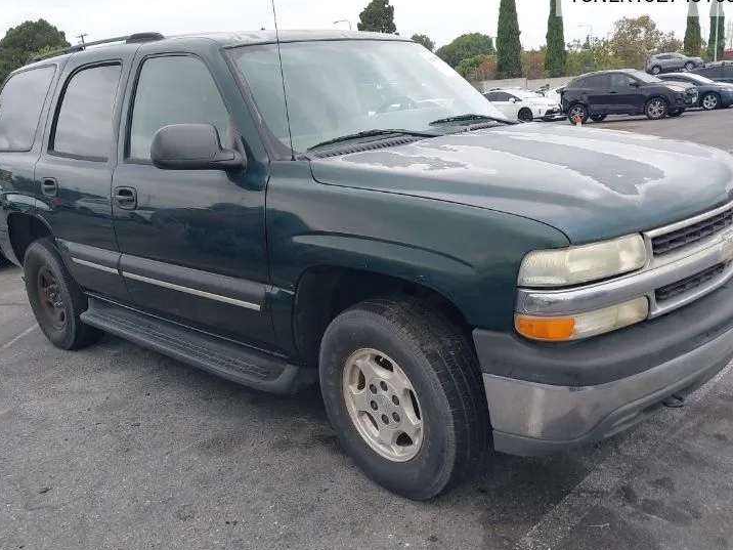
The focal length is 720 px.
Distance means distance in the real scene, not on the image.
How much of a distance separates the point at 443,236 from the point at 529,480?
47.6 inches

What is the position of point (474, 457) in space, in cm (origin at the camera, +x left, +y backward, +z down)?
(-40, -266, 68)

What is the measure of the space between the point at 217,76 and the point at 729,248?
91.0 inches

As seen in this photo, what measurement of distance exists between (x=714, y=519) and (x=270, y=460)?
1.86 m

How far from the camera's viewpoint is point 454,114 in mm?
3751

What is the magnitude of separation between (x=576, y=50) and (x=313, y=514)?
213 ft

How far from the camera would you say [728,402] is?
3537mm

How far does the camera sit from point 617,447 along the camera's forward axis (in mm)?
3205

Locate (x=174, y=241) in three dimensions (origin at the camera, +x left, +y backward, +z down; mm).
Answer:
(941, -3517, -165)

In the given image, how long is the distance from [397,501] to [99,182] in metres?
2.38

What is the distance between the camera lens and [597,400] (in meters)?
2.30

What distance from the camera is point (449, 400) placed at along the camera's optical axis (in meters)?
2.55

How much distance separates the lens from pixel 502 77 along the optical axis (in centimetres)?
4481

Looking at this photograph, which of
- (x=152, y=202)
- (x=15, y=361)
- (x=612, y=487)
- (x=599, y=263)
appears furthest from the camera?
(x=15, y=361)

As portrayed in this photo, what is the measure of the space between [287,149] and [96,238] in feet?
5.30

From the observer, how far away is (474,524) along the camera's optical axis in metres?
2.72

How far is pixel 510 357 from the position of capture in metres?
2.35

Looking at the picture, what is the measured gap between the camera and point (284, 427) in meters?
3.64

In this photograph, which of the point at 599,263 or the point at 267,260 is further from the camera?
the point at 267,260

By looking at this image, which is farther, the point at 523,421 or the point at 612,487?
the point at 612,487

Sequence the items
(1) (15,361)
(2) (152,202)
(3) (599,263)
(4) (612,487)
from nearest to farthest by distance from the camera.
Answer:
1. (3) (599,263)
2. (4) (612,487)
3. (2) (152,202)
4. (1) (15,361)

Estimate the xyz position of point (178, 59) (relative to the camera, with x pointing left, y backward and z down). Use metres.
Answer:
(0.94, -3.59, -1.07)
